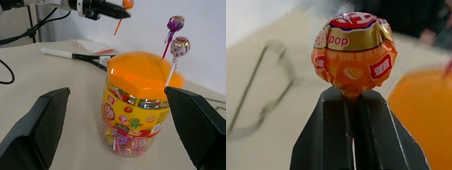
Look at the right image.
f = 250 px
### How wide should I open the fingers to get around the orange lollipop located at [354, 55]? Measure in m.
Close to 0.026 m.

